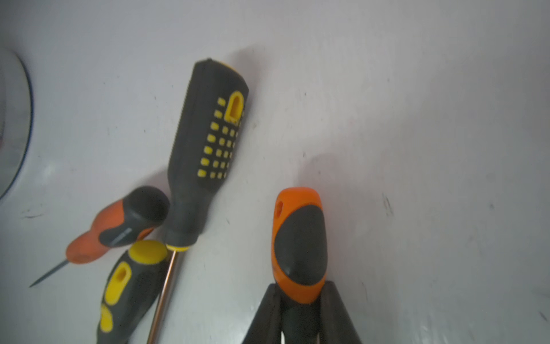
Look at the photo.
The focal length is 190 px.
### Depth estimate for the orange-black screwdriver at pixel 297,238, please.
Roughly 0.072 metres

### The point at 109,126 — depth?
Roughly 0.149 metres

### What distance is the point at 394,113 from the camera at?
Roughly 0.092 metres

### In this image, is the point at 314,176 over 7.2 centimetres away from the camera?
Yes

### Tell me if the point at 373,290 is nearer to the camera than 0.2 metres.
Yes

